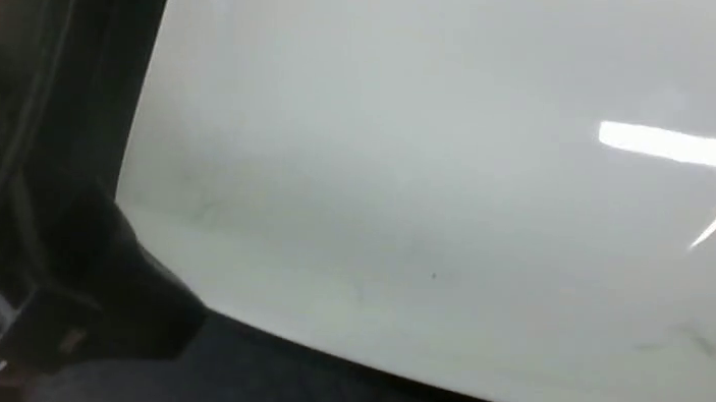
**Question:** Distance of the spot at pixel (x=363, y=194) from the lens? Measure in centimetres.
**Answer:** 34 cm.

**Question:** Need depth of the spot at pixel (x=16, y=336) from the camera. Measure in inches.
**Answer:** 8 in.

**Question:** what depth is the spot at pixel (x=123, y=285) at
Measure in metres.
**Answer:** 0.26 m.

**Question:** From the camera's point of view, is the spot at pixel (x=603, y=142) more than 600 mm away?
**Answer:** Nope.

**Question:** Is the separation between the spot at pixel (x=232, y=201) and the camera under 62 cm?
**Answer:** Yep.

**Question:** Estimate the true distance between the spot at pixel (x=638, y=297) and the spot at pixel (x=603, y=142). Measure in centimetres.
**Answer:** 5 cm.

